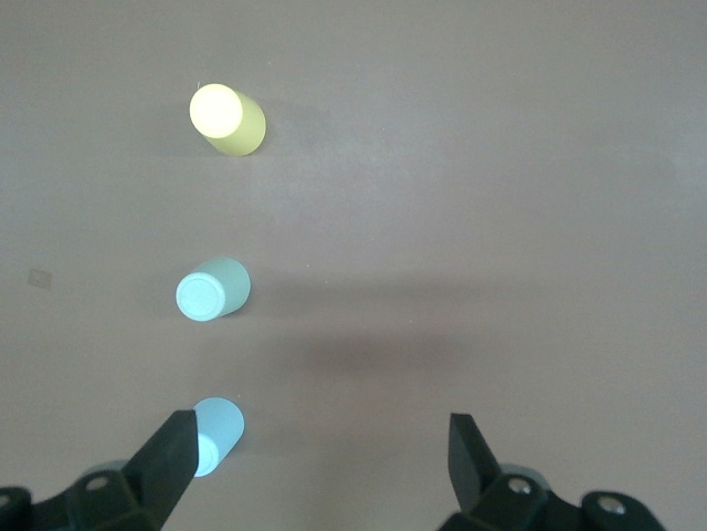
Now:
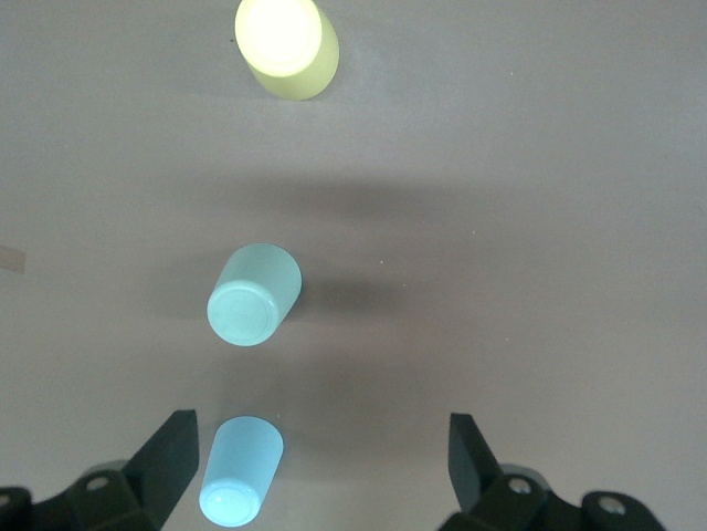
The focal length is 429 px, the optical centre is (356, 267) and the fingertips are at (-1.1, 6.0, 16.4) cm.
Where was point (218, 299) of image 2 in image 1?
[183, 286]
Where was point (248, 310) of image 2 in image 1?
[204, 293]
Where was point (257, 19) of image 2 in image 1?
[202, 105]
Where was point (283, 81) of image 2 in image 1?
[222, 141]
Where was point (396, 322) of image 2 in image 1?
[324, 312]
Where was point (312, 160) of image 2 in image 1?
[252, 196]
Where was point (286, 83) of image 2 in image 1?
[225, 143]
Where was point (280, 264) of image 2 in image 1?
[231, 268]
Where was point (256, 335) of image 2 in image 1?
[210, 312]
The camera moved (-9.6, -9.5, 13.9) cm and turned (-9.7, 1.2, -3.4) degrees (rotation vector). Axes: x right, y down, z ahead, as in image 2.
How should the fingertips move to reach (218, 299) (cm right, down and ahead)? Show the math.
In image 1: (183, 286)
Lens distortion: small
Without the rotation = (183, 286) rotated by (9.7, -1.2, 3.4) degrees = (172, 202)
Shift in y = 202 - 299 = -97 px
Pixels from centre = 202 - 267 = -65 px
Depth = (focal length · move down - pixels from centre · move ahead) / shift = (429 · (-9.5) - (-65) · 13.9) / (-97) = (-4075.5 - (-903.5)) / (-97) = -3172 / (-97) = 32.7 cm
Right of the camera = (x - centre x) · depth / focal length = (218 - 356) · 32.7 / 429 = -10.5 cm
Down from the camera = (y - centre y) · depth / focal length = (299 - 267) · 32.7 / 429 = 2.4 cm
From the fingertips = (right, down, depth) - fingertips = (-10.5, 2.4, 32.7) - (-1.1, 6.0, 16.4) = (-9.4, -3.6, 16.3) cm
Between the fingers? no
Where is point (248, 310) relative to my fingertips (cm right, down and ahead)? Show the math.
In image 1: (204, 293)
Lens distortion: small
Without the rotation = (204, 293) rotated by (9.7, -1.2, 3.4) degrees = (194, 211)
Shift in y = 211 - 310 = -99 px
Pixels from centre = 211 - 267 = -56 px
Depth = (focal length · move down - pixels from centre · move ahead) / shift = (429 · (-9.5) - (-56) · 13.9) / (-99) = (-4075.5 - (-778.4)) / (-99) = -3297.1 / (-99) = 33.3 cm
Right of the camera = (x - centre x) · depth / focal length = (248 - 356) · 33.3 / 429 = -8.4 cm
Down from the camera = (y - centre y) · depth / focal length = (310 - 267) · 33.3 / 429 = 3.3 cm
From the fingertips = (right, down, depth) - fingertips = (-8.4, 3.3, 33.3) - (-1.1, 6.0, 16.4) = (-7.3, -2.7, 16.9) cm
Between the fingers? no
